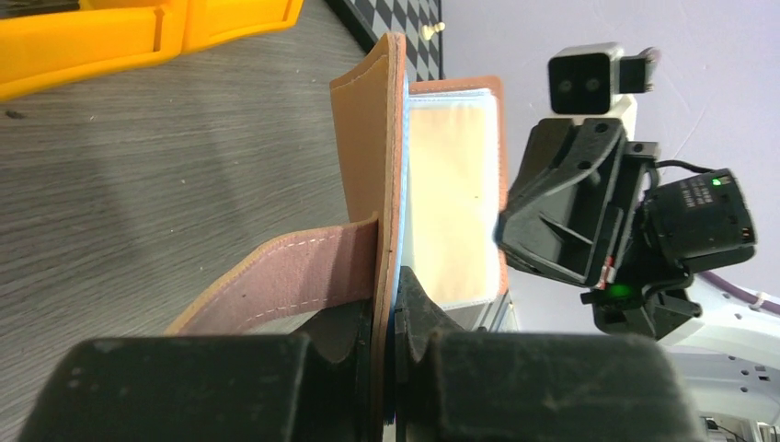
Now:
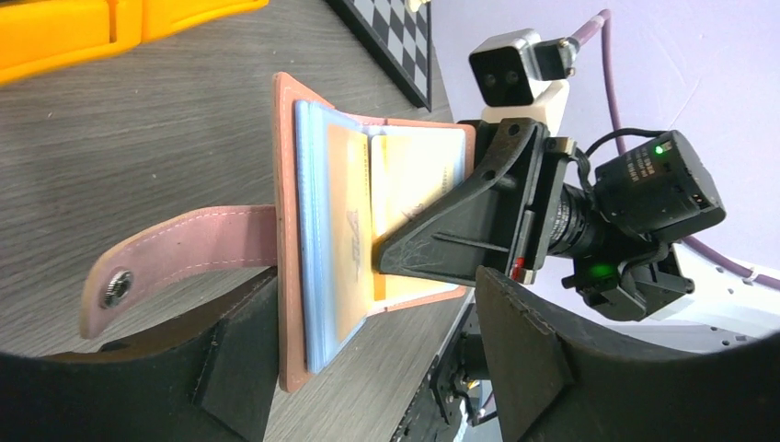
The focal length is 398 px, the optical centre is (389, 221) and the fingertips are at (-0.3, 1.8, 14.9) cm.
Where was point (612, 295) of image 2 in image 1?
[632, 314]
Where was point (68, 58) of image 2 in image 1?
[115, 63]
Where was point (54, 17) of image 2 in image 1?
[106, 25]
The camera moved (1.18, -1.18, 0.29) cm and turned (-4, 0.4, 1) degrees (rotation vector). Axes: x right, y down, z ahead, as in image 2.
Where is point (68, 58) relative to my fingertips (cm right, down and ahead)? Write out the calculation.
In image 1: (115, 63)
Lens distortion: small
Corrected for the turn = (115, 63) rotated by (4, -0.4, -1) degrees = (99, 34)
Parallax in x = 99 - 68 = 31 px
Pixels from centre = 99 - 389 = -290 px
Depth = (focal length * move right - pixels from centre * move ahead) / parallax = (398 * 1.18 - (-290) * 0.29) / 31 = (469.64 - (-84.1)) / 31 = 553.74 / 31 = 17.9 cm
Right of the camera ~ -14.7 cm
Down from the camera ~ -7.4 cm
From the fingertips = (right, down, depth) - fingertips = (-14.7, -7.4, 17.9) - (-0.3, 1.8, 14.9) = (-14.4, -9.2, 3.0) cm
Between the fingers? no
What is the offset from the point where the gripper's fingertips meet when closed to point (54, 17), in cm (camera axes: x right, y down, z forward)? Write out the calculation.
In image 1: (106, 25)
Lens distortion: small
Corrected for the turn = (106, 25) rotated by (4, -0.4, -1) degrees = (87, -7)
Parallax in x = 87 - 54 = 33 px
Pixels from centre = 87 - 389 = -302 px
Depth = (focal length * move right - pixels from centre * move ahead) / parallax = (398 * 1.18 - (-302) * 0.29) / 33 = (469.64 - (-87.58)) / 33 = 557.22 / 33 = 16.9 cm
Right of the camera ~ -14.4 cm
Down from the camera ~ -8.8 cm
From the fingertips = (right, down, depth) - fingertips = (-14.4, -8.8, 16.9) - (-0.3, 1.8, 14.9) = (-14.1, -10.6, 2.0) cm
Between the fingers? no
